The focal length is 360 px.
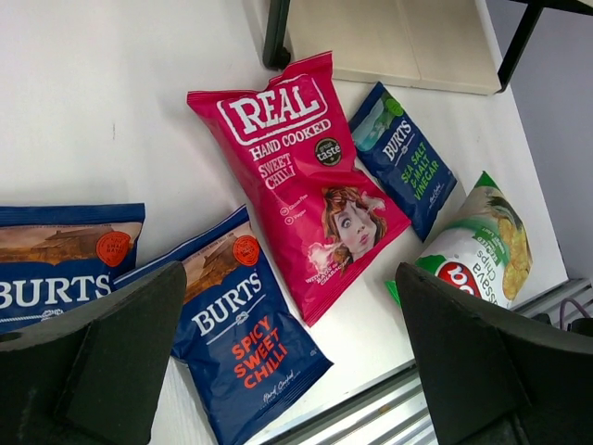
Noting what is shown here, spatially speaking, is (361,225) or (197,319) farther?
(361,225)

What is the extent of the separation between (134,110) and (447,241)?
0.395m

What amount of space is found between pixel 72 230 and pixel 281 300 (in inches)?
7.80

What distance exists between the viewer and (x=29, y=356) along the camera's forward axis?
0.062 meters

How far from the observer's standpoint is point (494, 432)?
8.0 cm

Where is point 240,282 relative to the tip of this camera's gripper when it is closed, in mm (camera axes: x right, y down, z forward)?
(-52, 33, 187)

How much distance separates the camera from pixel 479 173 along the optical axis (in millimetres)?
627

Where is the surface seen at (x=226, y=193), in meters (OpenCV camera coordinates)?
(-0.075, -0.035, 0.382)

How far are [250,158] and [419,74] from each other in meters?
0.361

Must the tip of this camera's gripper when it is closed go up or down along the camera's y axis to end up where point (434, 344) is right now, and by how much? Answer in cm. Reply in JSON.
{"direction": "down", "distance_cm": 1.8}

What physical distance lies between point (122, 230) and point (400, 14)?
0.524 metres

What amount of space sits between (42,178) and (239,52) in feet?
0.832

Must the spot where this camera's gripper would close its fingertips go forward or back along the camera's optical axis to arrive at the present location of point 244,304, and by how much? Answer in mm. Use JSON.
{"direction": "forward", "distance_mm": 183}

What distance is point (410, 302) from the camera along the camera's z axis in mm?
135

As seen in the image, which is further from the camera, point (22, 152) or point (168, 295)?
point (22, 152)

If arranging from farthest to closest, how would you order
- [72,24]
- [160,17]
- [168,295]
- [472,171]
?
[472,171] → [160,17] → [72,24] → [168,295]

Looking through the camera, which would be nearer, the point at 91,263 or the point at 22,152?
the point at 91,263

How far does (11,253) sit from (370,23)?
1.677 ft

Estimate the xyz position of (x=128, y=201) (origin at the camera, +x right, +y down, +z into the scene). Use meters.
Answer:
(-0.156, -0.022, 0.331)

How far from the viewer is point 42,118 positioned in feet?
1.013

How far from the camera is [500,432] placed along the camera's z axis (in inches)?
3.06

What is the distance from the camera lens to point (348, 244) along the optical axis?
1.302ft

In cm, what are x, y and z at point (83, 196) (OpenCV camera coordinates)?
(-18.7, -2.6, 31.4)

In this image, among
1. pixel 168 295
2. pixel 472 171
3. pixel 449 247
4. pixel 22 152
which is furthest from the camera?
pixel 472 171

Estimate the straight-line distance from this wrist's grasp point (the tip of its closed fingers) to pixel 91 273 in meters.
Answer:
0.198

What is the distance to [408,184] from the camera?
0.481 meters

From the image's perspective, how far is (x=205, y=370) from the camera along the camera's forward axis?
30.5 cm
